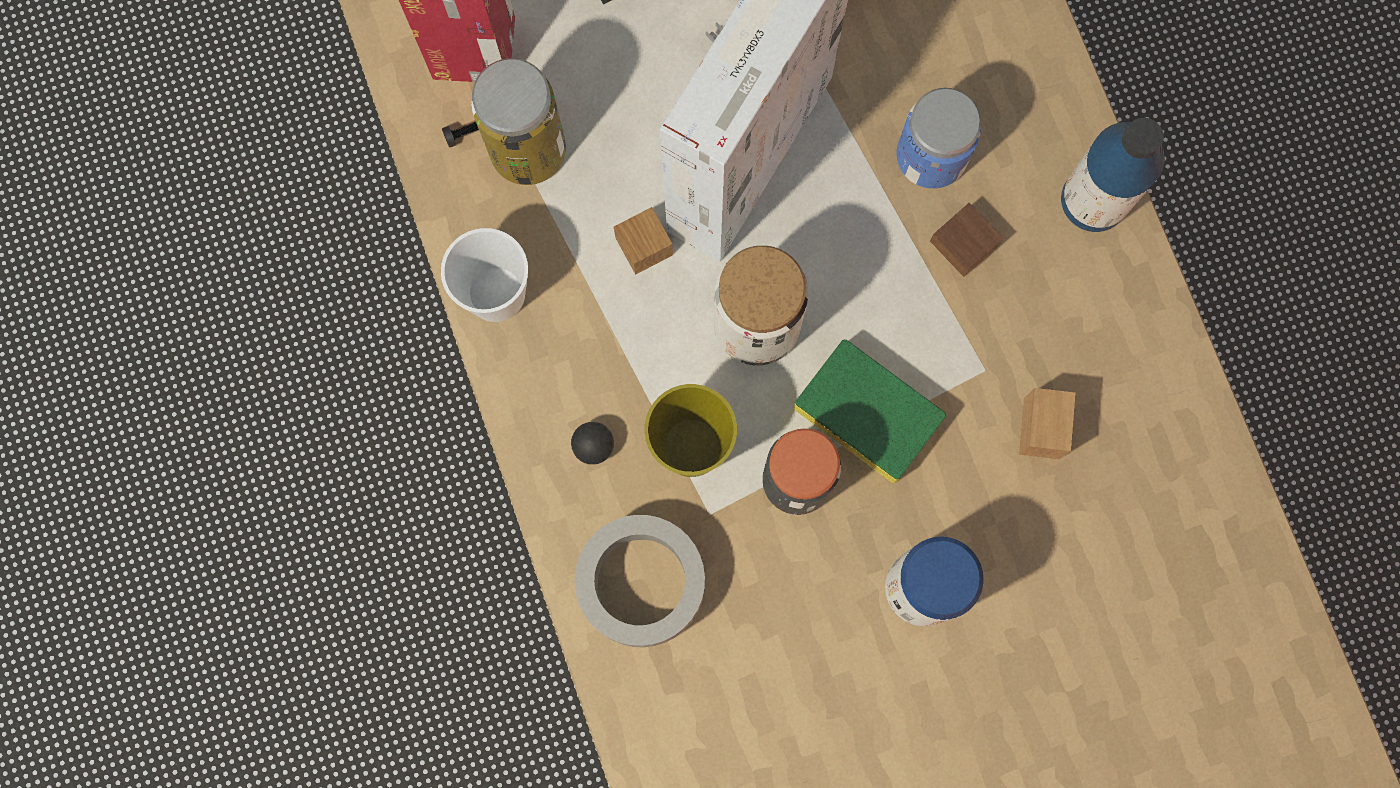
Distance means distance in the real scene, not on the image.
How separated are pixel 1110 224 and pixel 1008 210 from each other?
90 mm

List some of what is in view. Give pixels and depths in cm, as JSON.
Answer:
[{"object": "can", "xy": [934, 582], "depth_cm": 133.2}, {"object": "bottle", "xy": [1114, 174], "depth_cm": 138.1}]

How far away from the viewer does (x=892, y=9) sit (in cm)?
154.8

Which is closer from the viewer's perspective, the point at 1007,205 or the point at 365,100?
the point at 1007,205

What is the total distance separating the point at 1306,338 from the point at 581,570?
1.45 metres

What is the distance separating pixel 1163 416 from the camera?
4.854ft

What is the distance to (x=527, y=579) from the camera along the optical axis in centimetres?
239.2

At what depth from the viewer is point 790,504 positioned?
1.40 meters

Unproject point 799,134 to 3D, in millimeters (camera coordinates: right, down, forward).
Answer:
(90, -235, 1526)

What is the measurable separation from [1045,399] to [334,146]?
1414 mm

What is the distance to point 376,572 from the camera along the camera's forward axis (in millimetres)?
2394

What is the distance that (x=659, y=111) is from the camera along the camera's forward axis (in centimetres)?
153.0

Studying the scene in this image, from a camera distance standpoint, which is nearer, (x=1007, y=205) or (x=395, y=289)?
(x=1007, y=205)

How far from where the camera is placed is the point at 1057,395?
1.43 meters

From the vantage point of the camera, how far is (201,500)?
2413 mm

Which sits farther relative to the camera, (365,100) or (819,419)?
(365,100)

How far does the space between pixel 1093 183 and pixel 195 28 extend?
1.62 meters

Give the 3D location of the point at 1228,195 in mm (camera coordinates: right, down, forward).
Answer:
(783, -294, 2493)
